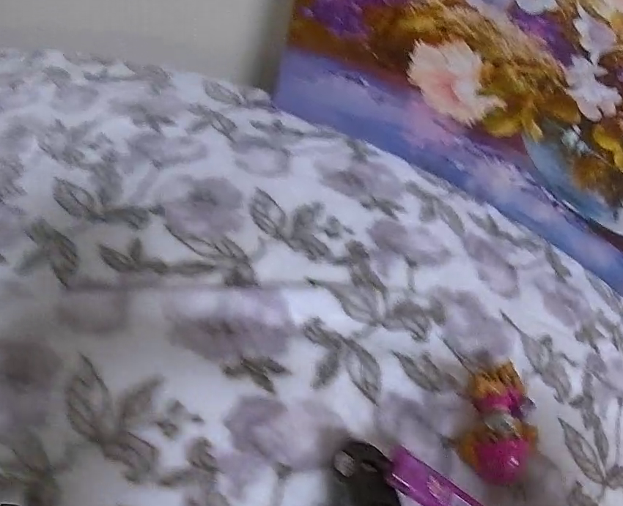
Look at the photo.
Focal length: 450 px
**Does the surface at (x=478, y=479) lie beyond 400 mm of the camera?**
no

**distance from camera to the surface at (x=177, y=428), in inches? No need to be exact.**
8 in

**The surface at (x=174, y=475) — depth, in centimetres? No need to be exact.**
19 cm

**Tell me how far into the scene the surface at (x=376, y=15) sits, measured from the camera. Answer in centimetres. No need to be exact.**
35 cm

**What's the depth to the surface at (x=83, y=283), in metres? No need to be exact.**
0.26 m

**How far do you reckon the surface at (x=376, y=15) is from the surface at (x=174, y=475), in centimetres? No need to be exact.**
38 cm

